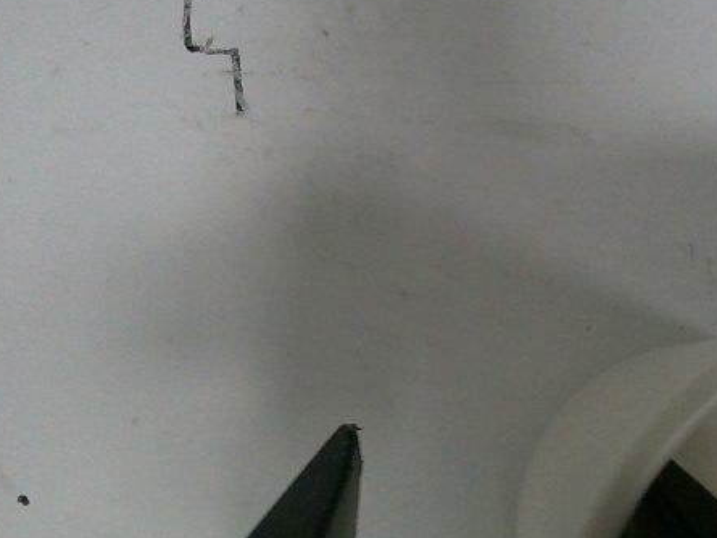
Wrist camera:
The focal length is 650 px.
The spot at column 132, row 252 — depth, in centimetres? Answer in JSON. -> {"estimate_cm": 17.1}
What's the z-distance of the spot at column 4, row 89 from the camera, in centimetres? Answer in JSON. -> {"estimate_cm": 18.4}
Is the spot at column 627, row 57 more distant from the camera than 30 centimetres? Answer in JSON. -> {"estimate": false}
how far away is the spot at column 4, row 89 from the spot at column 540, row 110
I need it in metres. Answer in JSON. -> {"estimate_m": 0.144}
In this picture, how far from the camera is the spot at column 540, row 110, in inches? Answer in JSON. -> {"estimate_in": 6.4}
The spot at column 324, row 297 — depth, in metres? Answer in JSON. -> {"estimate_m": 0.163}
